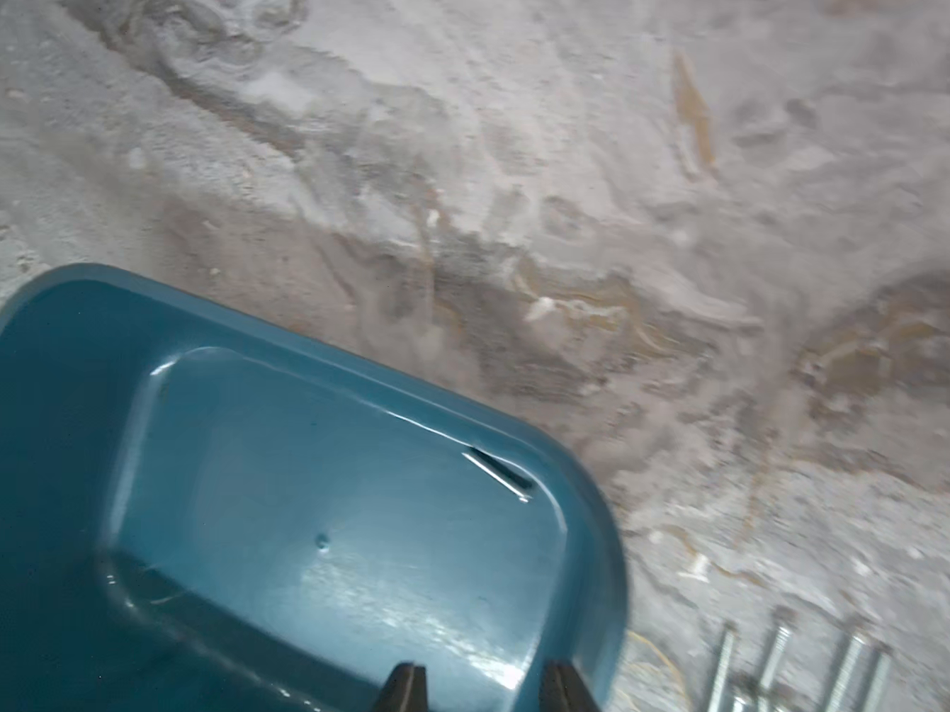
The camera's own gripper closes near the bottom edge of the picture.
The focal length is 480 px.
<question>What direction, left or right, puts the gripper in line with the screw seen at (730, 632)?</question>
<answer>Right.</answer>
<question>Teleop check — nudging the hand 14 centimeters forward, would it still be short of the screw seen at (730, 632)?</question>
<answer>Nope.</answer>
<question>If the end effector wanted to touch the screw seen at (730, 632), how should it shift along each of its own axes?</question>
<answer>Right 9.5 centimeters, down 7.1 centimeters, forward 7.5 centimeters.</answer>
